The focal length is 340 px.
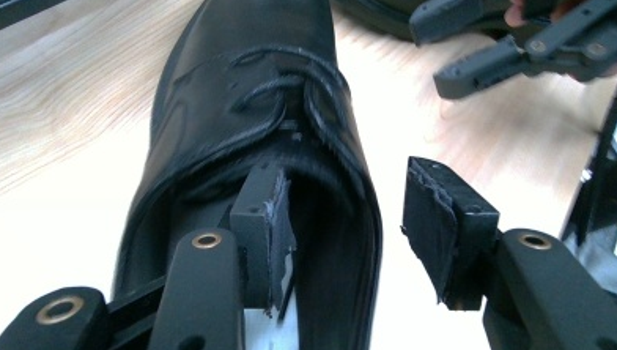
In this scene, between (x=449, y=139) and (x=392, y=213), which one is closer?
(x=392, y=213)

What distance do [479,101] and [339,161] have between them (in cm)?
22.8

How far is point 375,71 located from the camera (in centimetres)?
26.0

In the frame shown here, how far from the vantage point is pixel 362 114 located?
0.796 feet

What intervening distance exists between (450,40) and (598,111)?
17.0 cm

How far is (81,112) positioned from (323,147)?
15.5 centimetres

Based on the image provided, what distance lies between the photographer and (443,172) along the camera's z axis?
9.3 cm

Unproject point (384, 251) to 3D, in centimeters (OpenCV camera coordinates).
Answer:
(4.7, 4.7, 21.0)

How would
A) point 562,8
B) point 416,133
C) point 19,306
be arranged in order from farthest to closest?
point 416,133 → point 562,8 → point 19,306

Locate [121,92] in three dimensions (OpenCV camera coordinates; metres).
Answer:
(-0.108, -0.048, 0.198)

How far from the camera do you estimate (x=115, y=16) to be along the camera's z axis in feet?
0.703

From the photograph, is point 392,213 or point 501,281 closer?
point 501,281

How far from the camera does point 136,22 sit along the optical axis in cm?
21.7

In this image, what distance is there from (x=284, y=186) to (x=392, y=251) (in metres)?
0.140

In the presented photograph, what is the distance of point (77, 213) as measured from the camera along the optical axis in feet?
0.557

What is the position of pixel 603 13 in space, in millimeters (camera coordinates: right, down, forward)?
(134, -73, 154)

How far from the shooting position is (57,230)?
0.165m

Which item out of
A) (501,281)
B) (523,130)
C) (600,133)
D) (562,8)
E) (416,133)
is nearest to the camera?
(501,281)

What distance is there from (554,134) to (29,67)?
0.387m

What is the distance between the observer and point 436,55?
28.7cm

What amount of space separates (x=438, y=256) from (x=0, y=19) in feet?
0.804

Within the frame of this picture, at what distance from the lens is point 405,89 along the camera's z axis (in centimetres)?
26.3

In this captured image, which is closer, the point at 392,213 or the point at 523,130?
the point at 392,213
